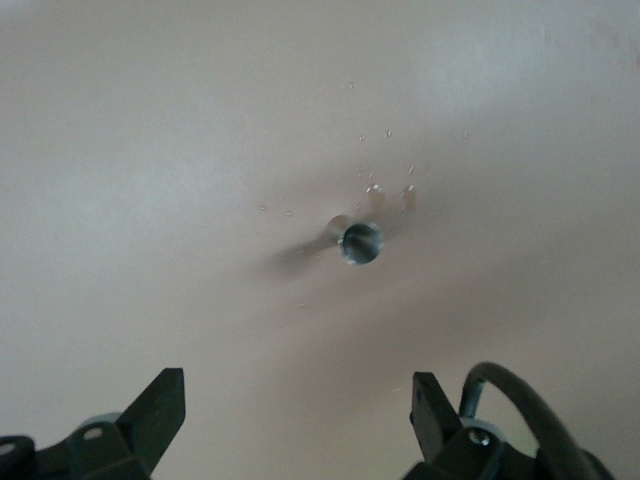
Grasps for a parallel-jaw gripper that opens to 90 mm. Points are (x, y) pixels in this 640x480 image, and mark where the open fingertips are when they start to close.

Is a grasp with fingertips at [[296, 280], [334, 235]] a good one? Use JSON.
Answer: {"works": false, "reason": "finger_hits_object"}

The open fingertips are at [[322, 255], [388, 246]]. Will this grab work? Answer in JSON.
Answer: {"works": true}

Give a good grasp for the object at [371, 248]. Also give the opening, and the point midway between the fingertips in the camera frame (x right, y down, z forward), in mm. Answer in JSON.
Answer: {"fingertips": [[338, 264], [373, 217]], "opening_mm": 69, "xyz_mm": [39, -4, 460]}

